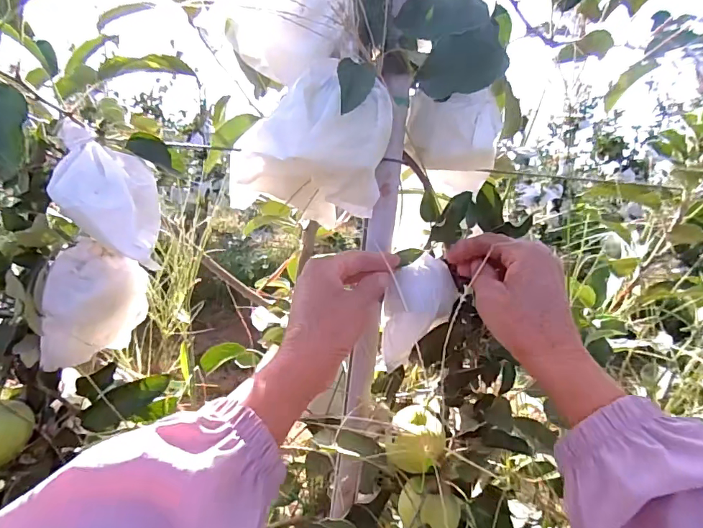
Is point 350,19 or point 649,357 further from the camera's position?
point 649,357

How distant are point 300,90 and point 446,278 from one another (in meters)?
0.203

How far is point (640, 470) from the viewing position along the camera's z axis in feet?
0.763

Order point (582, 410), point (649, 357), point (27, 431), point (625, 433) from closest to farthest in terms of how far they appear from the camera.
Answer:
point (625, 433) → point (582, 410) → point (27, 431) → point (649, 357)

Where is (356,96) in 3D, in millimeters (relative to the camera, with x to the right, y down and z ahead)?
(3, -112, 299)

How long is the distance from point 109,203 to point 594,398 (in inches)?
14.40

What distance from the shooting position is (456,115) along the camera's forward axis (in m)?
0.385

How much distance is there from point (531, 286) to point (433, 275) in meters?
0.105

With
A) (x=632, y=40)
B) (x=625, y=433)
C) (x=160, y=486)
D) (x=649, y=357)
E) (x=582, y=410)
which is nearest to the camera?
(x=160, y=486)

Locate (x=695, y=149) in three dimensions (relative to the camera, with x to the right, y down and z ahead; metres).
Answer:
(0.336, -0.111, 0.440)

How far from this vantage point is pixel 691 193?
1.492ft

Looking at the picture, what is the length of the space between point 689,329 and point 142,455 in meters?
0.612

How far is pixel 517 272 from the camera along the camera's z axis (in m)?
0.322

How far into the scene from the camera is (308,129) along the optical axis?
1.111 ft

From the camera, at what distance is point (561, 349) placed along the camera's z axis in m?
0.294

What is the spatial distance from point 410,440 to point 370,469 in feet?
0.390

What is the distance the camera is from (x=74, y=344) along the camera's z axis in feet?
1.299

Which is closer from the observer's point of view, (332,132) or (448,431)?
(332,132)

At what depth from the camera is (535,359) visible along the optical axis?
303mm

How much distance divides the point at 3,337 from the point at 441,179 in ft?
1.341

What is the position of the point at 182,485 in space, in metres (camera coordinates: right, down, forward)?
(-0.078, 0.103, 0.209)

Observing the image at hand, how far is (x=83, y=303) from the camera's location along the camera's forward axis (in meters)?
0.389

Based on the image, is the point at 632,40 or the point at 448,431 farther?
the point at 632,40
